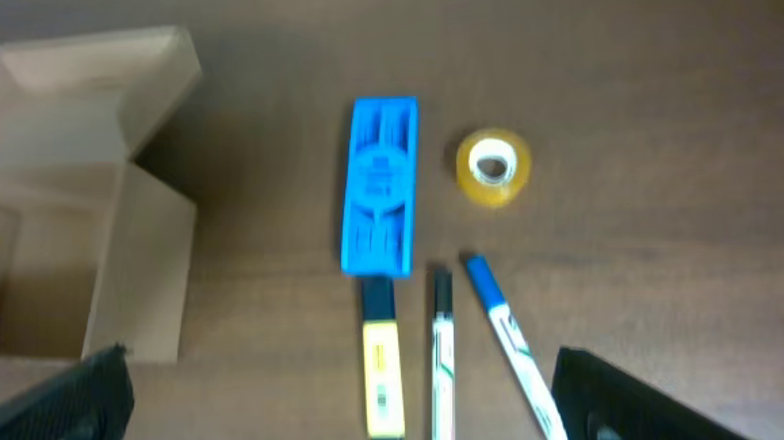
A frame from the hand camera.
Relative to my fingertips, how far to the side is the yellow highlighter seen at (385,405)?
=> Right 2.6 cm.
So is the yellow tape roll left of the fingers, or right of them?
=> Right.
Tell me the distance between the camera and the yellow highlighter.
=> 30.4 cm.
